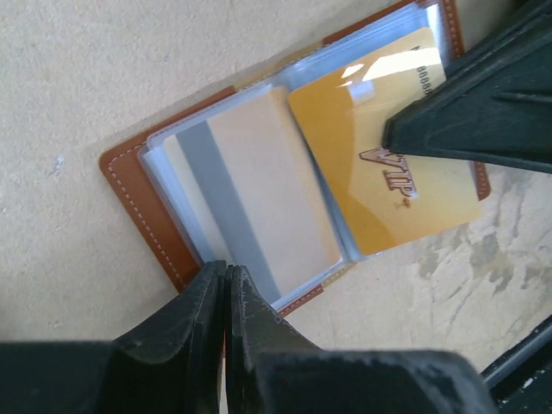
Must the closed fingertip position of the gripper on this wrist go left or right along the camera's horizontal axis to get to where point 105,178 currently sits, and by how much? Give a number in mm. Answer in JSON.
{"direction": "left", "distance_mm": 43}

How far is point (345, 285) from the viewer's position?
0.19 metres

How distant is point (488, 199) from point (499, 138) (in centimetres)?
10.2

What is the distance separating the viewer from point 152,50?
13.2 cm

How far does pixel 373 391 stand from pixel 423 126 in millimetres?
126

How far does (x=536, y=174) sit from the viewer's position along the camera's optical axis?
243 millimetres

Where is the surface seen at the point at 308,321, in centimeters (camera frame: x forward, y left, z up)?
(18.9, -1.6, -5.8)

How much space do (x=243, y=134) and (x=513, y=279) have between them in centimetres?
21.6

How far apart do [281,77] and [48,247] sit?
0.362ft

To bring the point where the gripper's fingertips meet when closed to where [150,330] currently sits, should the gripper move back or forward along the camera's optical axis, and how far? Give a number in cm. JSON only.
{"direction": "back", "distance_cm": 6.9}

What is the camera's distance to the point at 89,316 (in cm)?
14.0

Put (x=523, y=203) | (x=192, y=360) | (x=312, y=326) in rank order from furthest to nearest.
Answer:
(x=523, y=203) > (x=312, y=326) > (x=192, y=360)

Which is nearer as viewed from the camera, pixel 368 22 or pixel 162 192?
pixel 162 192

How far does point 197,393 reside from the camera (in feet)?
0.23

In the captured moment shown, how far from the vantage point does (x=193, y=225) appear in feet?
0.47

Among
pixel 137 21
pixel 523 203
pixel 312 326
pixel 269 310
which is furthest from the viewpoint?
pixel 523 203

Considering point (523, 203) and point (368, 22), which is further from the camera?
point (523, 203)

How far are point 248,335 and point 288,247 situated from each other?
8.9cm

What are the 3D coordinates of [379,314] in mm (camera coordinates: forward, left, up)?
(209, -57, -60)

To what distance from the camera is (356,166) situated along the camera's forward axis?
15.7cm

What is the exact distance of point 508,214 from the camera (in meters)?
0.24

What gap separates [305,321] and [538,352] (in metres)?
0.21

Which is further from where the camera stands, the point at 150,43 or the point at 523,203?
the point at 523,203

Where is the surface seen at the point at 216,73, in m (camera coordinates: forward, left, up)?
(0.143, 0.024, 0.052)

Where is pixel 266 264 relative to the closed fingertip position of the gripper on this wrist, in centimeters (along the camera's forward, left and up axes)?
(1.6, -1.6, 0.0)

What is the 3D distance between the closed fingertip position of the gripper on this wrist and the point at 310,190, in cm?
5.1

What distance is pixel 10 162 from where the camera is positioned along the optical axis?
0.12 meters
